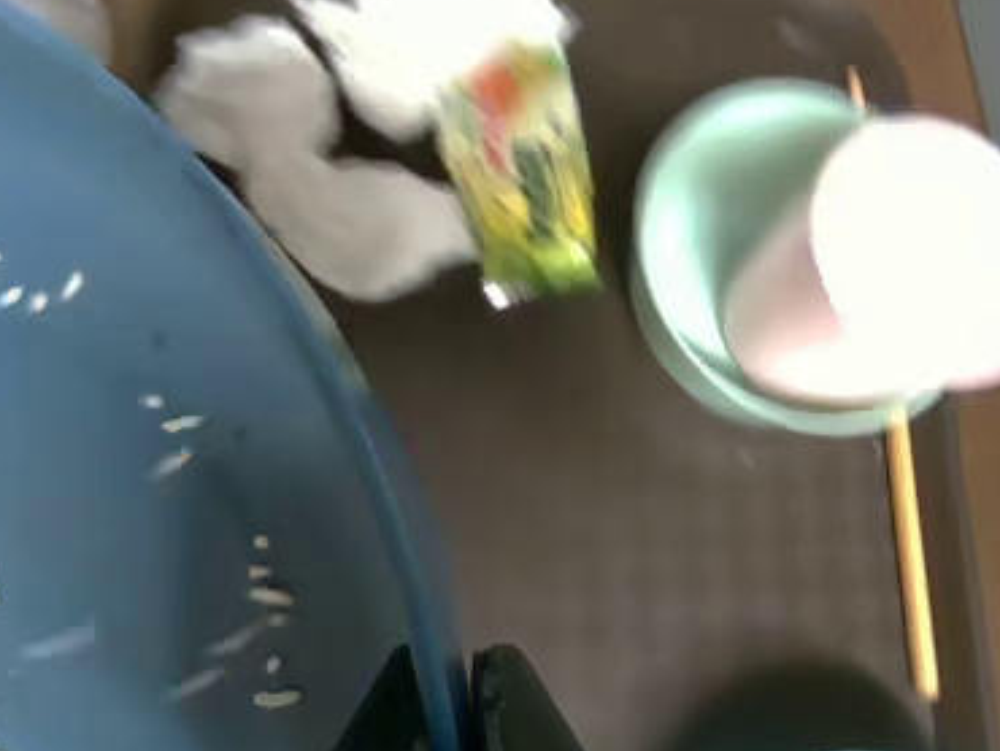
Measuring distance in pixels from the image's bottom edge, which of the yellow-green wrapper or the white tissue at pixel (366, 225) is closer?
the white tissue
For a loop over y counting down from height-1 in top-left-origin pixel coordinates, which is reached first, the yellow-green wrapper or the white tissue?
the white tissue
